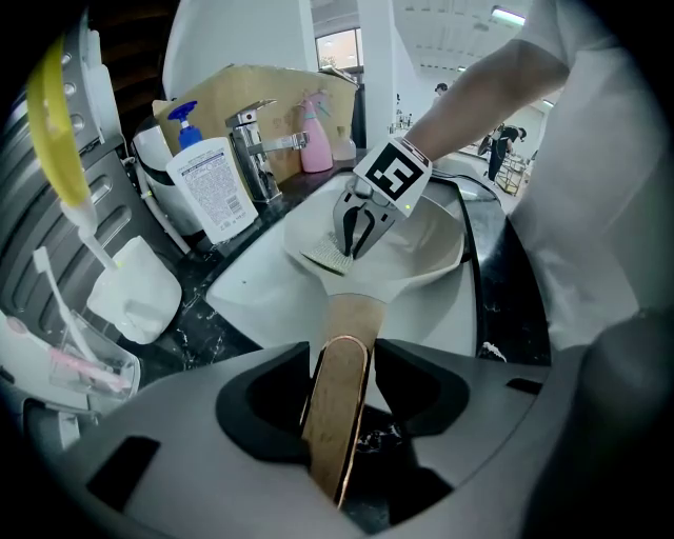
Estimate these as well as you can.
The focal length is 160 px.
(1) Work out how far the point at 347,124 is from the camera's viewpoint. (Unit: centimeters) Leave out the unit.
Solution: 39.6
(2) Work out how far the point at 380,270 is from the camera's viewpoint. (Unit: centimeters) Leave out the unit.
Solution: 28.1
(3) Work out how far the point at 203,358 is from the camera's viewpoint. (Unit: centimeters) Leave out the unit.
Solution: 11.1
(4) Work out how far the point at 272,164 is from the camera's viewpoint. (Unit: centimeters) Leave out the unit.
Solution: 32.7
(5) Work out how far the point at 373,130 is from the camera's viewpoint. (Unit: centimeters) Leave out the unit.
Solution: 118.3
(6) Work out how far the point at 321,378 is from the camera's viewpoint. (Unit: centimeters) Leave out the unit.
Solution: 9.5
